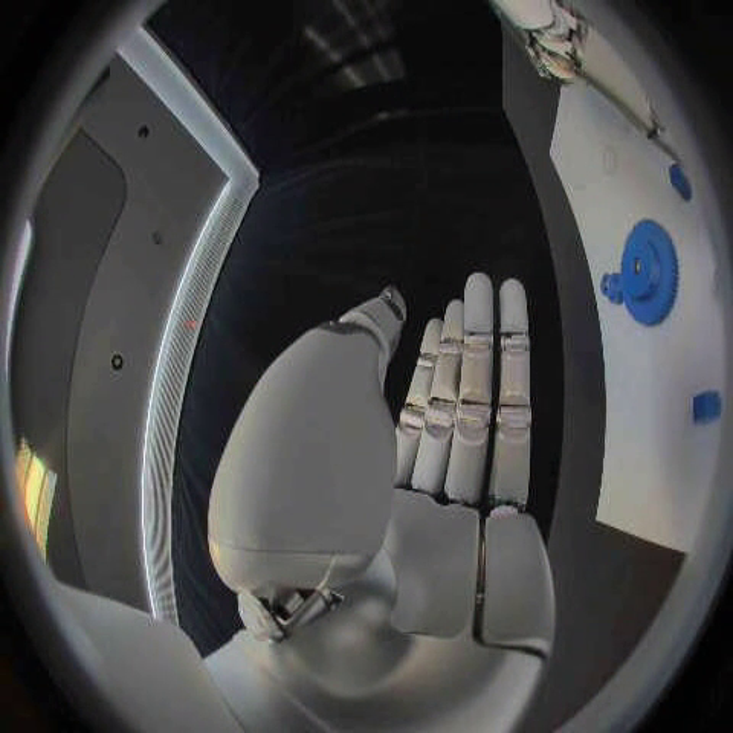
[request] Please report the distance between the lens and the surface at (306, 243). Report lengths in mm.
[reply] I'd estimate 713 mm.
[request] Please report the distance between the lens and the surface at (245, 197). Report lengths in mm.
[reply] I'd estimate 1042 mm.
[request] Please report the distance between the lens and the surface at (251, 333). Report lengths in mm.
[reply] I'd estimate 686 mm.
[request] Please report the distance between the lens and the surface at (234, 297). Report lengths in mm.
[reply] I'd estimate 802 mm.
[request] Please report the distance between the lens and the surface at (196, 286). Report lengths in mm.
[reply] I'd estimate 848 mm.
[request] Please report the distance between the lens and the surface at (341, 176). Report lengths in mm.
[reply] I'd estimate 770 mm.
